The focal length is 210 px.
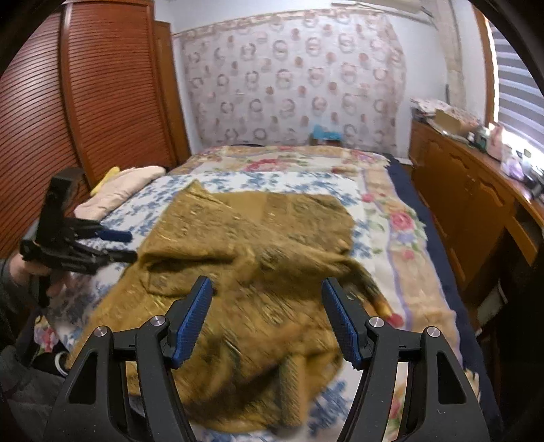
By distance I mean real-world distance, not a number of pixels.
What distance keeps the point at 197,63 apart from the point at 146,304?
2440mm

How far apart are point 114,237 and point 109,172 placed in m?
0.799

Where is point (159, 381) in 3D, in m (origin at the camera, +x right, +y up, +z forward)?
(-0.033, -0.048, 0.045)

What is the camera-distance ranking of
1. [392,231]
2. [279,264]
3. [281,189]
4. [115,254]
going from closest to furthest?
[279,264] < [115,254] < [281,189] < [392,231]

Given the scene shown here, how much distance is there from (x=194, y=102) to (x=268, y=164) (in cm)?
148.5

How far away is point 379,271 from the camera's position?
0.522 m

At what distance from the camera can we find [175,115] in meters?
1.859

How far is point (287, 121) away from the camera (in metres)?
1.931

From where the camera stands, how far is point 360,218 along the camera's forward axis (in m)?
0.301

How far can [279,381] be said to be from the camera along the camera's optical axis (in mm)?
114

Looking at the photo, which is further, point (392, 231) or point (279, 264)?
point (392, 231)

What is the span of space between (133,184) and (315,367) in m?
0.565

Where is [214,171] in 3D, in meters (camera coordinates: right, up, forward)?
(-0.325, 0.333, 1.253)

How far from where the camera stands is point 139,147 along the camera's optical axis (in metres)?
1.068

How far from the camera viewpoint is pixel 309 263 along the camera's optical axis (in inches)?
6.70

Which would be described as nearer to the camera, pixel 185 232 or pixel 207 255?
pixel 207 255

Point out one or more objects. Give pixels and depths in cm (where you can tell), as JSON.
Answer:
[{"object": "bed", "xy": [377, 235], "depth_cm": 64.5}, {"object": "gold garment", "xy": [245, 272]}]

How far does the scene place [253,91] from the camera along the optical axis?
180.9 centimetres
